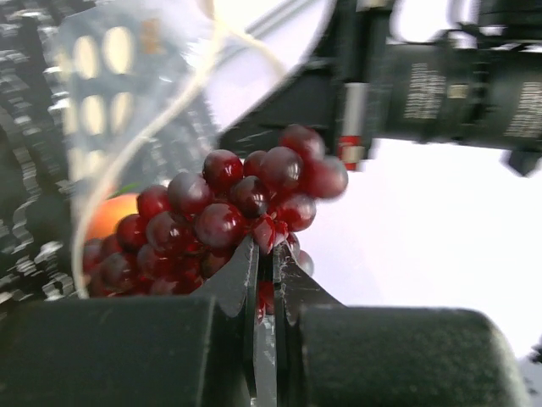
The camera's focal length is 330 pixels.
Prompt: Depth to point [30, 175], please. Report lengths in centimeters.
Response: Point [30, 175] sits about 29.9 centimeters away.

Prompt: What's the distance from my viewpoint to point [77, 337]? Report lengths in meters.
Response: About 0.033 meters from the camera.

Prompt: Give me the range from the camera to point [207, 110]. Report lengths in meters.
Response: The camera is 0.729 meters from point [207, 110].

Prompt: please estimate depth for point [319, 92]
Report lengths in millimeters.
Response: 202 millimeters.

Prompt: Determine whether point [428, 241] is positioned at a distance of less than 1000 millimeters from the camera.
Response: Yes

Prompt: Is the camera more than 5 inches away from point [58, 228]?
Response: Yes

